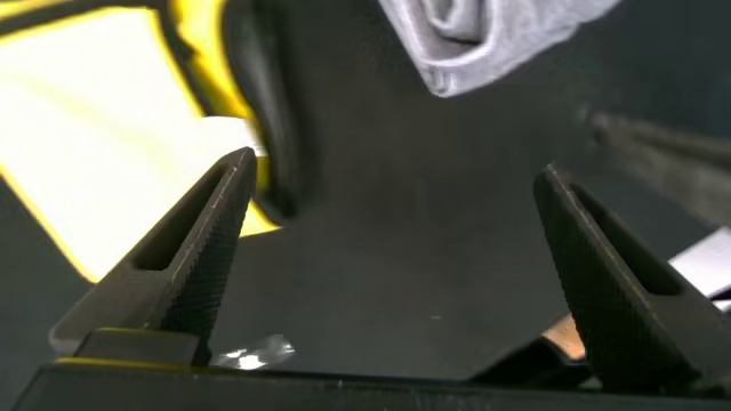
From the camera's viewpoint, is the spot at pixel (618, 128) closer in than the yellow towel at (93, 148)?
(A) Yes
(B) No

B

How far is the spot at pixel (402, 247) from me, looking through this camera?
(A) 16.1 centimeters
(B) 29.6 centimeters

B

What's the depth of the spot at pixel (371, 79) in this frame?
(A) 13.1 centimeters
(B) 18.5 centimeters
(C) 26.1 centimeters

C

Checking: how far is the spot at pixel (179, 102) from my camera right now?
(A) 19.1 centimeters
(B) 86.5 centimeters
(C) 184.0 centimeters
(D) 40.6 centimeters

A

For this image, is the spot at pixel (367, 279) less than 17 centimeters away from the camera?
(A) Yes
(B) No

B

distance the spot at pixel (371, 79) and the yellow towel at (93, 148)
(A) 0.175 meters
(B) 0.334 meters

A

